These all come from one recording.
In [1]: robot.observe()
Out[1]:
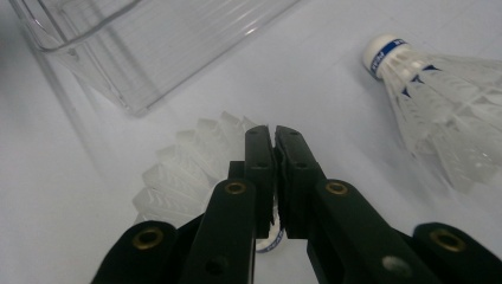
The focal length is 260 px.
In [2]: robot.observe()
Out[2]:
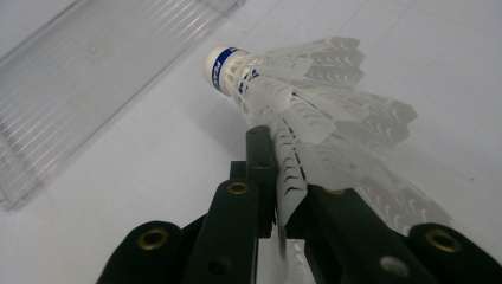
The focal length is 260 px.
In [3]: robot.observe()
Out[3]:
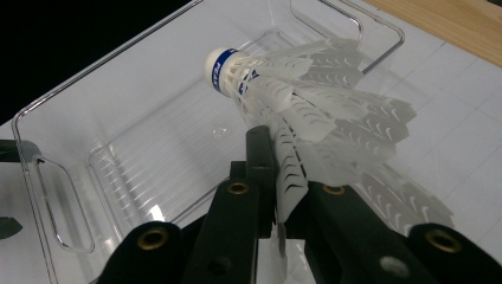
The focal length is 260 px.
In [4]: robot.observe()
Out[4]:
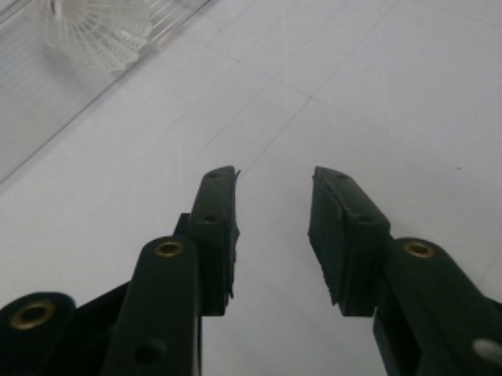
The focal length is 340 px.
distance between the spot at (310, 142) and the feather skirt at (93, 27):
8.3 inches
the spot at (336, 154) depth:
7.3 inches
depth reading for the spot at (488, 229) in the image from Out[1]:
5.7 inches
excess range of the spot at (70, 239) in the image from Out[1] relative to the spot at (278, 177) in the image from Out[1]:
3.0 inches
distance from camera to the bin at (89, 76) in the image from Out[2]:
8.8 inches
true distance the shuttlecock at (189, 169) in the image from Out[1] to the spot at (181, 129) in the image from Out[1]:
1.2 inches
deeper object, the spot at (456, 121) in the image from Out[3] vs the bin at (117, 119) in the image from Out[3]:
the bin at (117, 119) in the image from Out[3]
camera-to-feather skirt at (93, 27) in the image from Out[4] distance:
10.8 inches
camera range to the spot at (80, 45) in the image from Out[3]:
13.6 inches
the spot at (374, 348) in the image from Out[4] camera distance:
5.6 inches
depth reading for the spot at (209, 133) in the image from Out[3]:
10.0 inches
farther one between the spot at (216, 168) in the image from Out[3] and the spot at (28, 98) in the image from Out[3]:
the spot at (28, 98) in the image from Out[3]
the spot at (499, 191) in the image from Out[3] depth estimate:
7.3 inches
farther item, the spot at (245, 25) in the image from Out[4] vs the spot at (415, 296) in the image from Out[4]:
the spot at (245, 25) in the image from Out[4]
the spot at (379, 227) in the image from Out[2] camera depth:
2.3 inches
